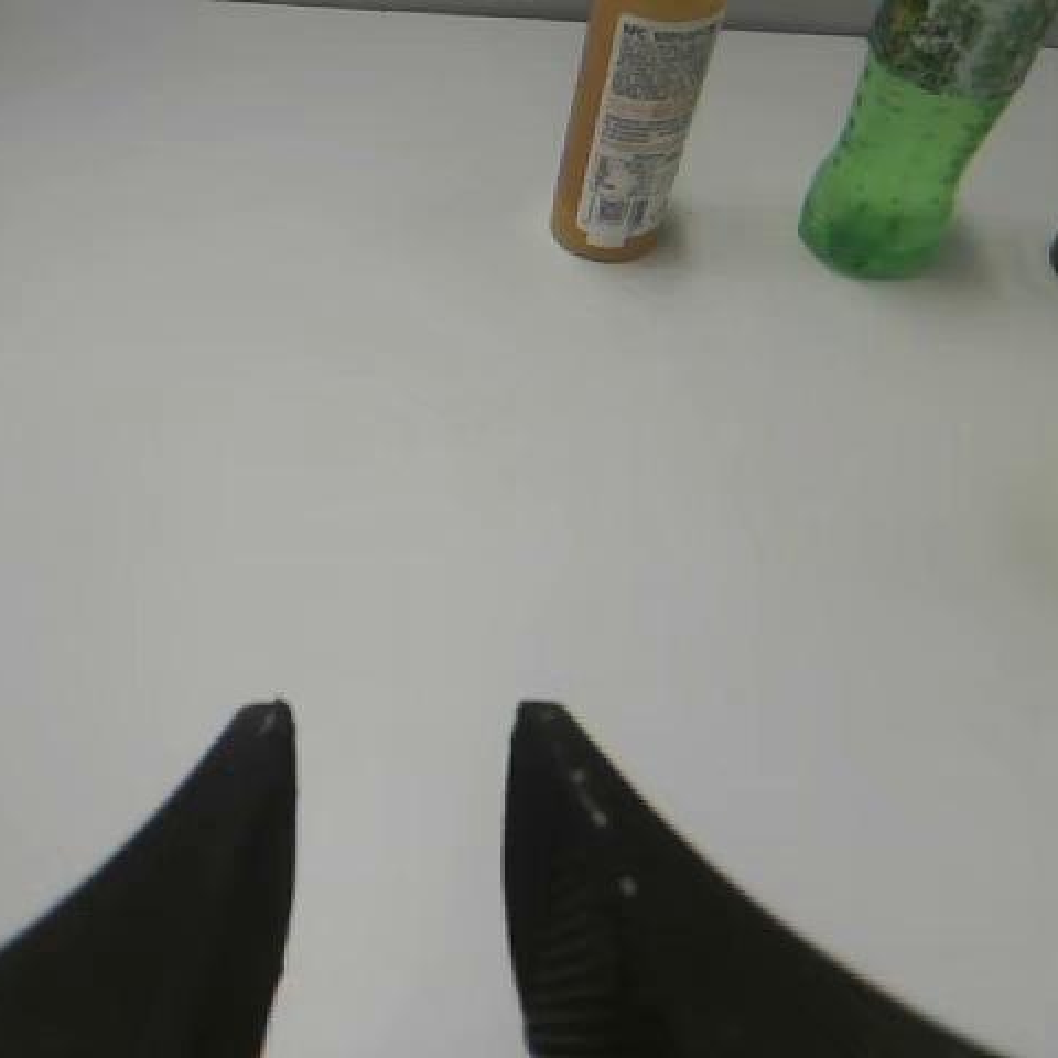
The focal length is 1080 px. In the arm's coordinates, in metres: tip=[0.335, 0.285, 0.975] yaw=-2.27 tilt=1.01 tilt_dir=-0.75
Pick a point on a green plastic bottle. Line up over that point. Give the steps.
Green plastic bottle: pixel (951, 60)
Going straight down, the gripper lands: below the picture
Error right in the picture ≈ 0.216 m
Error up in the picture ≈ 0.333 m
Picture right, in the arm's axes = (cos(yaw), sin(yaw)) = (cos(-2.27), sin(-2.27)) = (-0.644, -0.765)
Picture up, in the arm's axes = (-sin(yaw), cos(yaw)) = (0.765, -0.644)
Move = error right * picture right + error up * picture up = 0.216 * (-0.644, -0.765) + 0.333 * (0.765, -0.644) = (0.116, -0.380) m
New position = tip + move = (0.335, 0.285) + (0.116, -0.380) = (0.451, -0.095) m
Length of the move = sqrt(0.116^2 + (-0.380)^2) = 0.397 m
Already lined up (within 0.02 m)? 0.397 >= 0.02, so no
